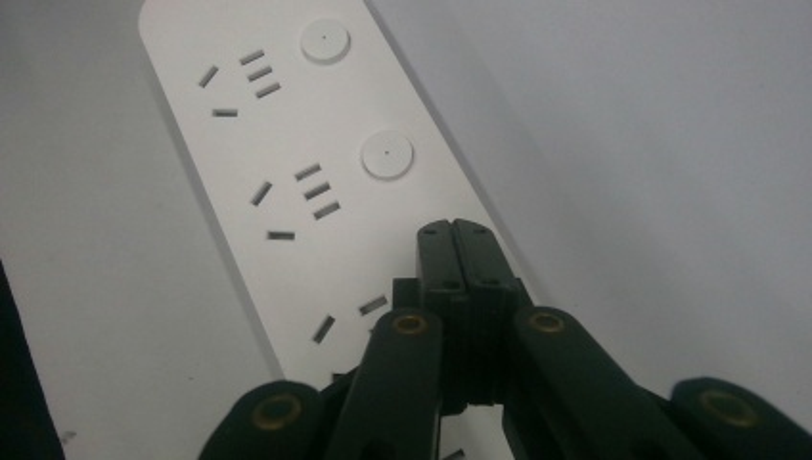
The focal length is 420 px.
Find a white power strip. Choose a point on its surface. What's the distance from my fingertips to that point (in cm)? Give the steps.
Where the fingertips would meet: at (438, 254), depth ~ 11.2 cm
White power strip: at (328, 167), depth ~ 11.8 cm
Forward = object depth - fingertip depth = 11.8 - 11.2 = 0.6 cm
Right of the fingertips ~ -3.1 cm
Down from the fingertips ~ -2.4 cm
Total distance = sqrt(forward**2 + right**2 + down**2) = sqrt(0.6**2 + (-3.1)**2 + (-2.4)**2) = 4.0 cm
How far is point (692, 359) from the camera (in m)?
0.132
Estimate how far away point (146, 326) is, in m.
0.141
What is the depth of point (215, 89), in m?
0.125
